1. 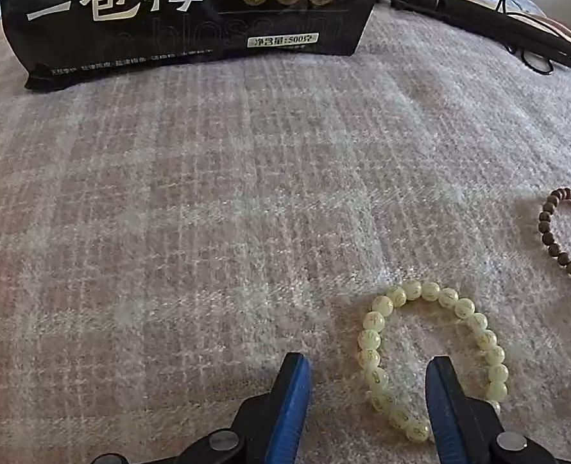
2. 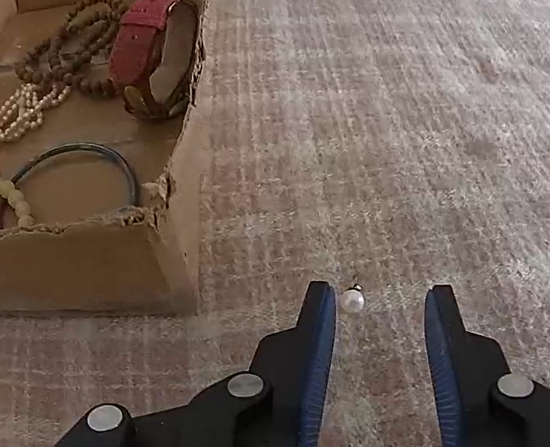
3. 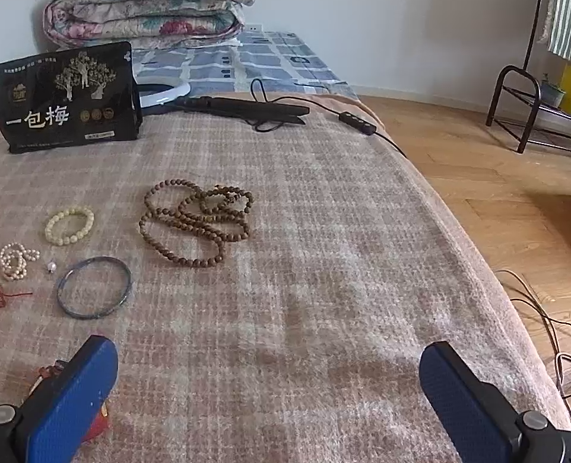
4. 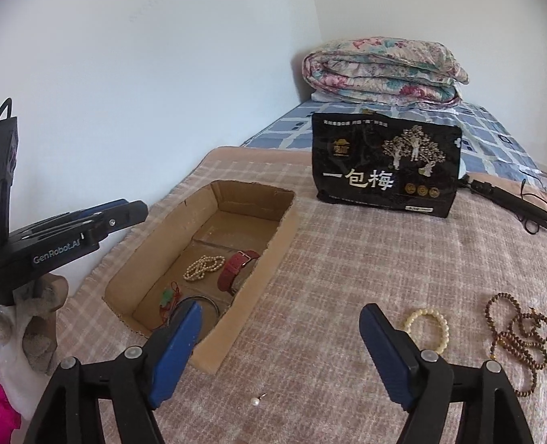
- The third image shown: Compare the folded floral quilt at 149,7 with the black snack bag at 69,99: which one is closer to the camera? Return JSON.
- {"result": "black snack bag"}
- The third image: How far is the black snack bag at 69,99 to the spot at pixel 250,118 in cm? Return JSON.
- {"result_cm": 29.5}
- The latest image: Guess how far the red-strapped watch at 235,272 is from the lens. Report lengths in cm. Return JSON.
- {"result_cm": 25.7}
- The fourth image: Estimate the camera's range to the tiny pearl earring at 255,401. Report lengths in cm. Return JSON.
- {"result_cm": 19.1}
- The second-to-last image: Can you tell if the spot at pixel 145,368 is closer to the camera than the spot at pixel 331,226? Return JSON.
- {"result": true}
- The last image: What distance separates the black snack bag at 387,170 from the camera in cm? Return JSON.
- {"result_cm": 34.7}
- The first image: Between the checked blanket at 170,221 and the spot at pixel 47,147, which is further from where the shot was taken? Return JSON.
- {"result": "spot at pixel 47,147"}
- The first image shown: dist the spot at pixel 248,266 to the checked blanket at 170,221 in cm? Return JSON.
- {"result_cm": 3.9}
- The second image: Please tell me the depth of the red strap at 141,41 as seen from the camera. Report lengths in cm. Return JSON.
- {"result_cm": 18.0}
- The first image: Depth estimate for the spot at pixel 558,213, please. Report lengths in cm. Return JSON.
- {"result_cm": 17.6}
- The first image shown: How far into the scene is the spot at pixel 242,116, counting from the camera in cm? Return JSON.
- {"result_cm": 20.0}
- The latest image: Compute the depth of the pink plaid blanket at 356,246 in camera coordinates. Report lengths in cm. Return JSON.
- {"result_cm": 32.9}
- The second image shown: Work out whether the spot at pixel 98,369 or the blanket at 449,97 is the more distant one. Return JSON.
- {"result": "blanket at 449,97"}
